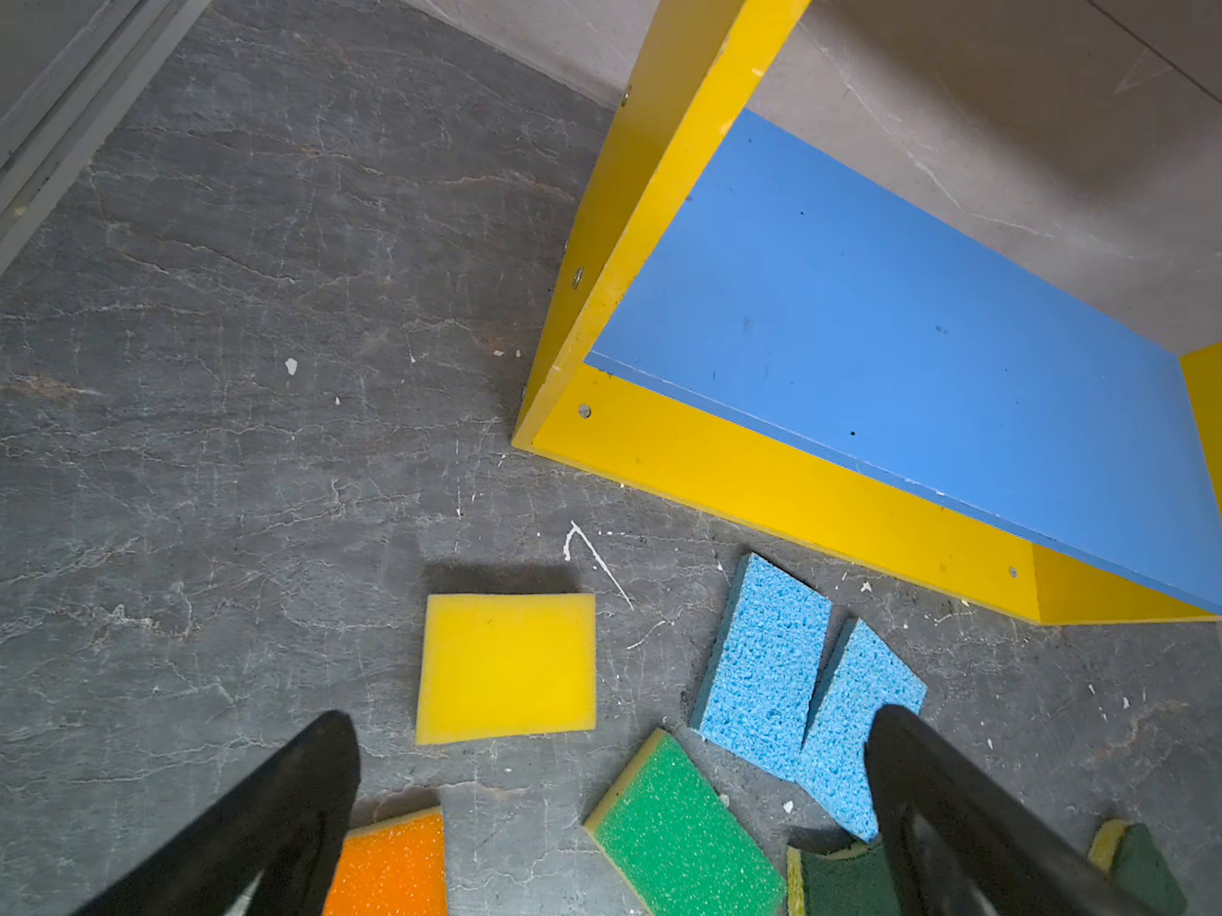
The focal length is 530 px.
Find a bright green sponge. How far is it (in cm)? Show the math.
Location: (686, 854)
Opposite edges: (634, 891), (731, 815)
Apparent span = √((731 - 634)² + (891 - 815)²) = 123 px
Physical span ≈ 7.0 cm
Distance from the camera = focal length × physical span / apparent span = 530 × 7.0 / 123 = 30.2 cm
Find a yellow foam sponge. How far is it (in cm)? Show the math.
Location: (508, 649)
Opposite edges: (422, 669), (594, 668)
Apparent span = √((594 - 422)² + (669 - 668)²) = 172 px
Physical span ≈ 9.6 cm
Distance from the camera = focal length × physical span / apparent span = 530 × 9.6 / 172 = 29.6 cm
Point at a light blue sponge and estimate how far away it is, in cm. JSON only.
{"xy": [768, 646], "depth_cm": 37.4}
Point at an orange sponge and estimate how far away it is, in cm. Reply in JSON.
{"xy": [388, 893], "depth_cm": 25.6}
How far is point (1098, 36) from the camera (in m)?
0.412
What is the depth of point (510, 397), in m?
0.375
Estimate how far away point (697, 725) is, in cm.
34.1
